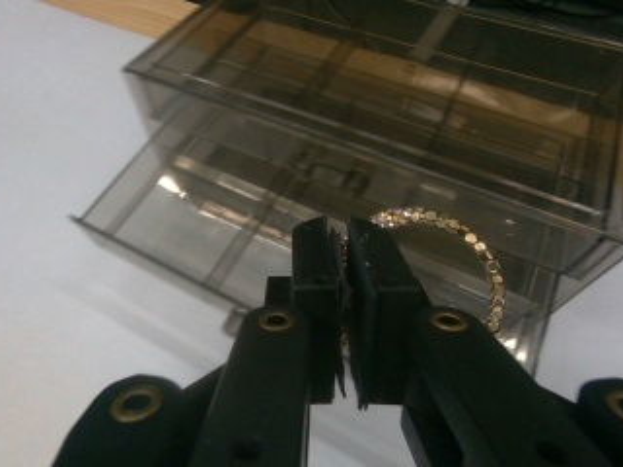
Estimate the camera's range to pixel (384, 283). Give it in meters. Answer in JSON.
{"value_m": 0.077}

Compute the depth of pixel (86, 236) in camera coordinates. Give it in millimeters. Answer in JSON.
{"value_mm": 277}

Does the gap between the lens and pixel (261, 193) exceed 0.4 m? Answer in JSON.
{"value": false}

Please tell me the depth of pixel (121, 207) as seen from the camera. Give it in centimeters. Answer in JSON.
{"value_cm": 23.8}

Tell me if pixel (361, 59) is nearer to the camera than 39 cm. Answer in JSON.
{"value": true}

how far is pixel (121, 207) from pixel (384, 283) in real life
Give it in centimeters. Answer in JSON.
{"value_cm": 20.3}

